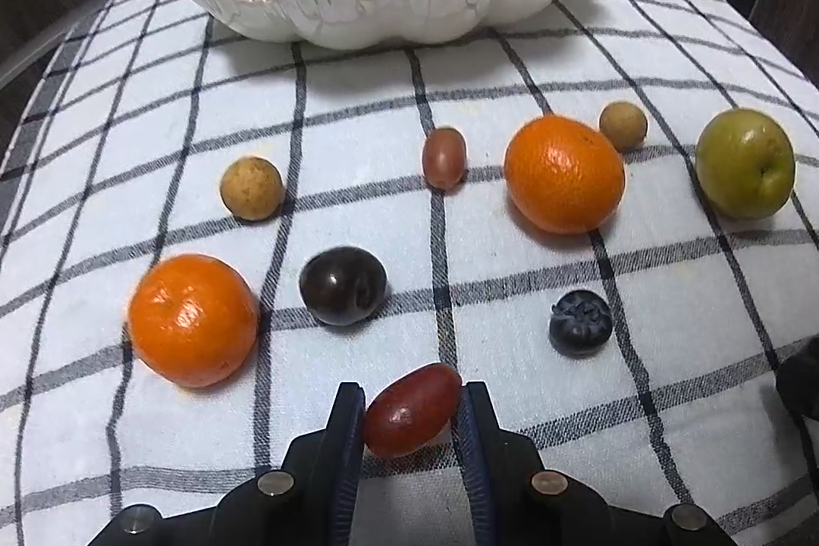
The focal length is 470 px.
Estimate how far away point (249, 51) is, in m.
0.25
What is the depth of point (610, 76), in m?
0.22
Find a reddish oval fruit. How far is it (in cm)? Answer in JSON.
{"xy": [414, 406], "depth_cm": 11.3}
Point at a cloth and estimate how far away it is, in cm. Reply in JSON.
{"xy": [149, 102], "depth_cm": 23.5}
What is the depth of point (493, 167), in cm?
19.4
